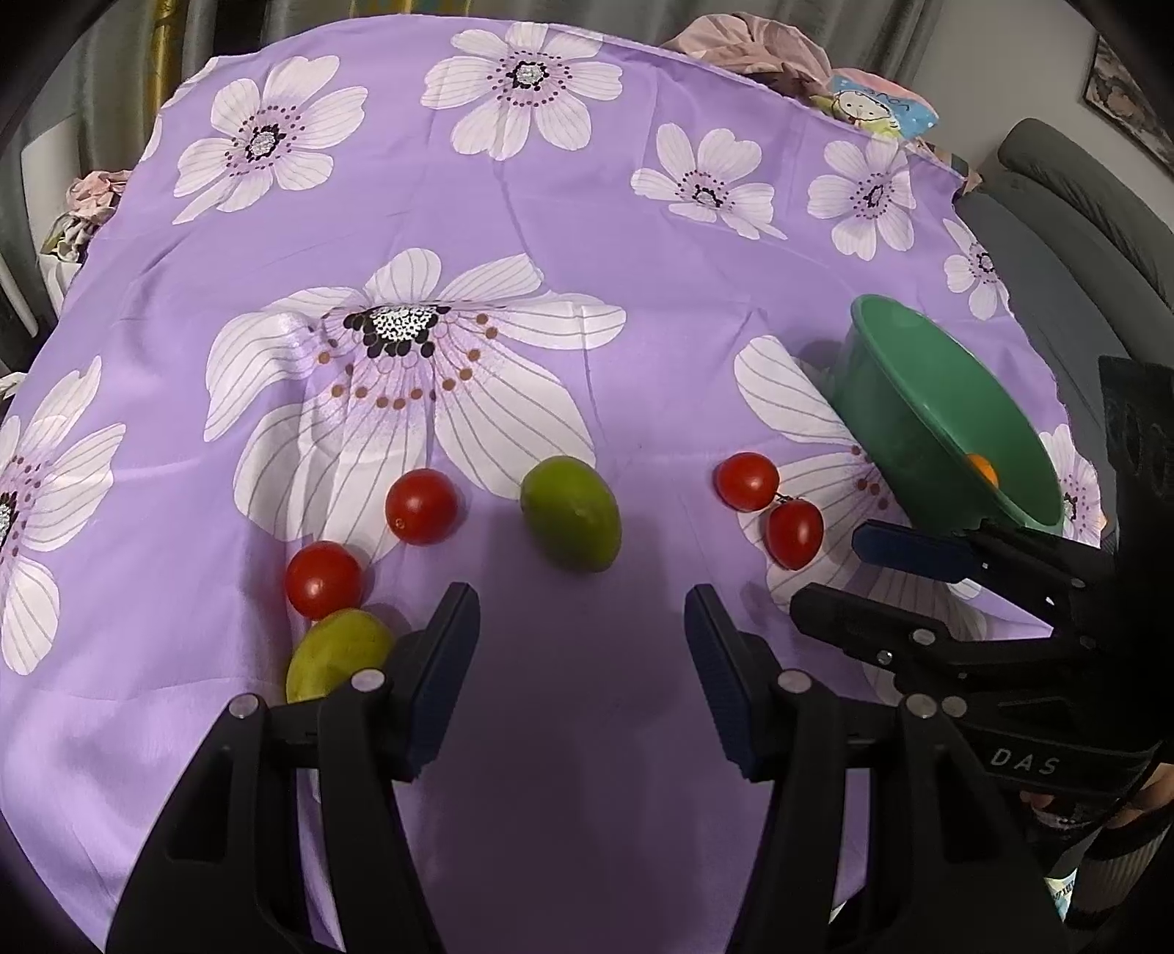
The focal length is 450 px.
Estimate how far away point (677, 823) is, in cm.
11.8
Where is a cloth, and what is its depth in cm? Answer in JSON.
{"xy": [356, 269], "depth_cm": 26.2}
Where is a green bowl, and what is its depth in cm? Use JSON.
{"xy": [919, 402], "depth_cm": 16.8}
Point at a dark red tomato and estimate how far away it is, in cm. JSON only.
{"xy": [323, 577], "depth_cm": 12.6}
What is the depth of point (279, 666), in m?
0.10
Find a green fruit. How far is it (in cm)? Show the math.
Pixel: (569, 505)
Edges: (541, 462), (606, 569)
Span in pixels = √((606 − 541)² + (569 − 462)²) = 125 px
True span ≈ 4.6 cm
Distance = focal length × true span / span in pixels = 450 × 4.6 / 125 = 16.6 cm
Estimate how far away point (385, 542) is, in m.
0.16
